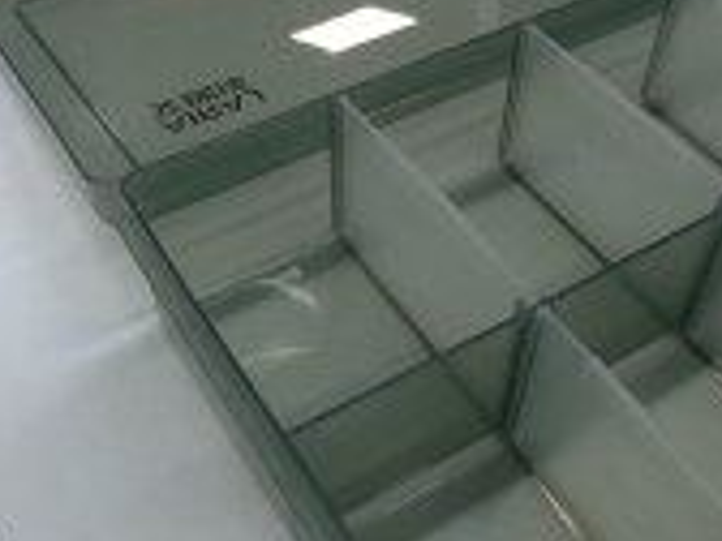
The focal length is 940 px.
Which of these is closer to the viewer: point (376,427) or point (229,212)?
Answer:
Point (376,427).
What's the extra depth of point (410,83) beyond point (229,379), in inches? No need to be exact. Write numbers in words.
Answer:
Two inches.
i need the depth for point (178,195)
(in inches) No need to be exact. Write numbers in words.
Answer:
Seven inches.
So is point (470,255) further from the camera than 16 inches, would you say? Reply YES or NO.
Answer:
NO.
From this vantage point, how far off is point (109,40), in inches? No need to be exact. Write numbers in words.
Answer:
Ten inches.
Please give distance of point (376,427) from point (229,212). (in inches) No need to be exact. Write numbers in words.
Answer:
Three inches.
Tell me the distance between point (178,195) and point (410,83). (in inches) No need to be exact. Write numbers in words.
Answer:
Two inches.
